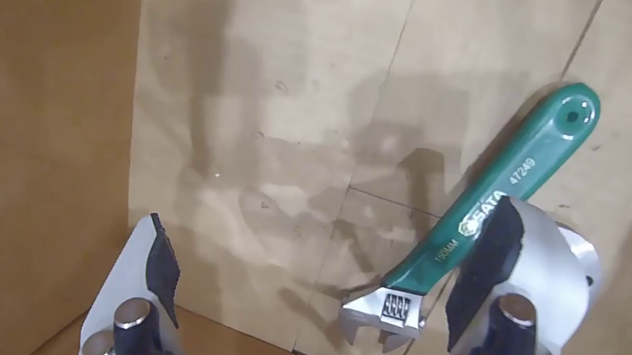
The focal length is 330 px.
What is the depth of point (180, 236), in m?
0.184
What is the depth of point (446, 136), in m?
0.135
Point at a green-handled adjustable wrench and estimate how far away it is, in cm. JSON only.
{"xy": [561, 123], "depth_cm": 11.5}
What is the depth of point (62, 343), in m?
0.165
